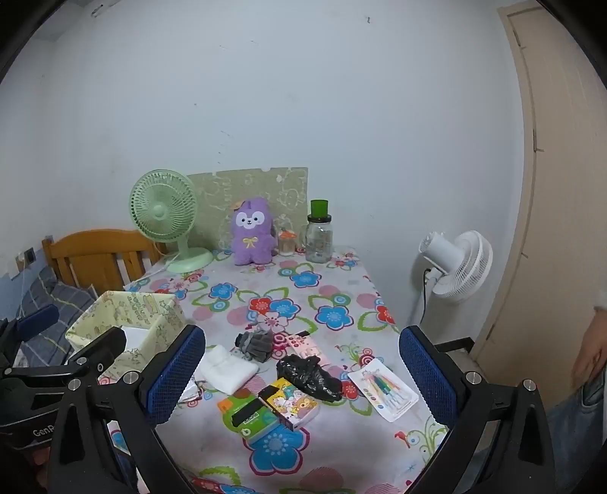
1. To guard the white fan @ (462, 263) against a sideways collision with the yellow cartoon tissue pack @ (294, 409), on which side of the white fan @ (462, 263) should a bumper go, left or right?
left
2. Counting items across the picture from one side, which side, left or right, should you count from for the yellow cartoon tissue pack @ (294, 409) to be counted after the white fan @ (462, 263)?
right
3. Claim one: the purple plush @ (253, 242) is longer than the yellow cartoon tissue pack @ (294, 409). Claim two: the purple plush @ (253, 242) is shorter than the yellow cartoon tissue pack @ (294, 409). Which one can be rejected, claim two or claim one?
claim two
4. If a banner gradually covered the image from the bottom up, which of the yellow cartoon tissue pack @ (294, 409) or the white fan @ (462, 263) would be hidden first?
the yellow cartoon tissue pack
